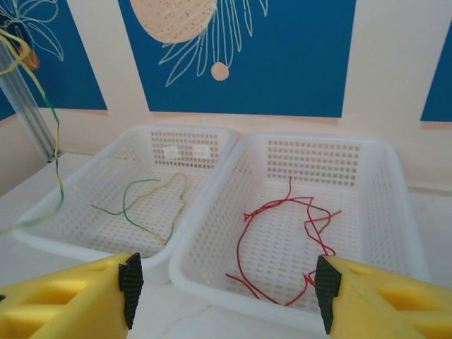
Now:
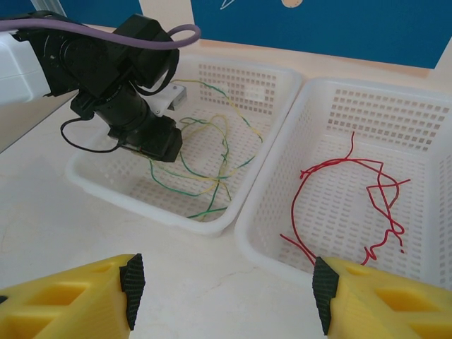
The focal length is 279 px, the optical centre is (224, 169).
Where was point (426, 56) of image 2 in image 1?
[334, 107]
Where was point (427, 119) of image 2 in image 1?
[346, 158]
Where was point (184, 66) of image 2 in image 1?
[138, 134]
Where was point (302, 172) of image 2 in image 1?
[246, 215]
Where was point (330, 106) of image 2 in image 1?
[267, 156]
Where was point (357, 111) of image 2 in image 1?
[289, 158]
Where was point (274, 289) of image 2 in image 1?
[221, 330]
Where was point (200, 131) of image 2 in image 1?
[155, 189]
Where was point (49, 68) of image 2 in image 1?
moved
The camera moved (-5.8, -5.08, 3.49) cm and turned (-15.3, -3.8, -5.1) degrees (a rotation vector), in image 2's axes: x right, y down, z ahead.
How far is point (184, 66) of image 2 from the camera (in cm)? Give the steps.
Same point in image 1: (138, 134)
Lens distortion: small
Corrected for the turn = (138, 134) rotated by (15.3, 3.8, 5.1) degrees = (159, 48)
Parallax in x = 159 - 184 = -25 px
Pixels from centre = 159 - 224 = -65 px
Depth = (focal length * move right - pixels from centre * move ahead) / parallax = (279 * (-5.8) - (-65) * 3.49) / (-25) = (-1618.2 - (-226.85)) / (-25) = -1391.35 / (-25) = 55.7 cm
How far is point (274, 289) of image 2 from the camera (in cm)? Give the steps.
Same point in image 1: (221, 330)
Lens distortion: small
Corrected for the turn = (221, 330) rotated by (15.3, 3.8, 5.1) degrees = (229, 242)
Parallax in y = 242 - 289 = -47 px
Pixels from centre = 242 - 169 = 73 px
Depth = (focal length * move down - pixels from centre * move ahead) / parallax = (279 * (-5.08) - 73 * 3.49) / (-47) = (-1417.32 - 254.77) / (-47) = -1672.09 / (-47) = 35.6 cm
